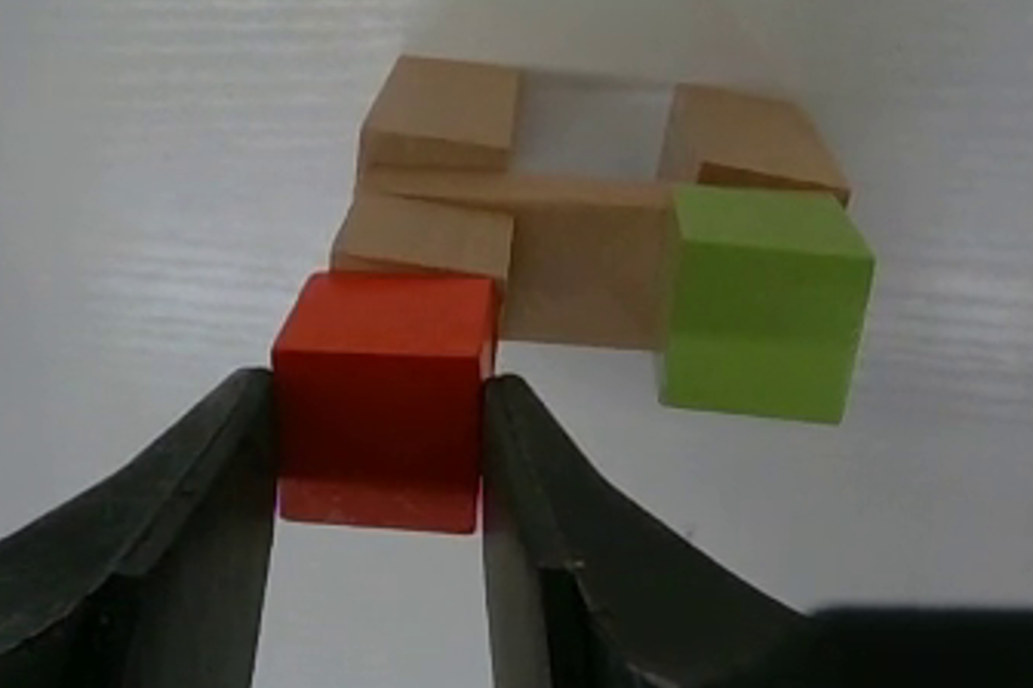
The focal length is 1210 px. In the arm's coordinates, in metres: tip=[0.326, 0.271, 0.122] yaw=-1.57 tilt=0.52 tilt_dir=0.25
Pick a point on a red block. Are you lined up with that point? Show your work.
Red block: pixel (379, 354)
Spot straight below the gripper: (376, 400)
Gap right in the picture: about 0.002 m
Gap up in the picture: about 0.010 m
Picture right, in the arm's axes = (cos(yaw), sin(yaw)) = (cos(-1.57), sin(-1.57)) = (0.001, -1.000)
Picture up, in the arm's axes = (-sin(yaw), cos(yaw)) = (1.000, 0.001)
Move = gap right * picture right + gap up * picture up = 0.002 * (0.001, -1.000) + 0.010 * (1.000, 0.001) = (0.010, -0.002) m
Goal = tip + move = (0.326, 0.271) + (0.010, -0.002) = (0.336, 0.269) m
Distance to move = sqrt(0.010^2 + (-0.002)^2) = 0.010 m
Lined up (within 0.02 m)? 0.010 < 0.02, so yes
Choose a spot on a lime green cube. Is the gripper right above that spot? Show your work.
Lime green cube: pixel (776, 268)
Spot straight below the gripper: (376, 400)
Gap right in the picture: about 0.049 m
Gap up in the picture: about 0.013 m
Picture right, in the arm's axes = (cos(yaw), sin(yaw)) = (cos(-1.57), sin(-1.57)) = (0.001, -1.000)
Picture up, in the arm's axes = (-sin(yaw), cos(yaw)) = (1.000, 0.001)
Move = gap right * picture right + gap up * picture up = 0.049 * (0.001, -1.000) + 0.013 * (1.000, 0.001) = (0.013, -0.049) m
Goal = tip + move = (0.326, 0.271) + (0.013, -0.049) = (0.339, 0.222) m
Distance to move = sqrt(0.013^2 + (-0.049)^2) = 0.051 m
Lined up (within 0.02 m)? 0.051 >= 0.02, so no
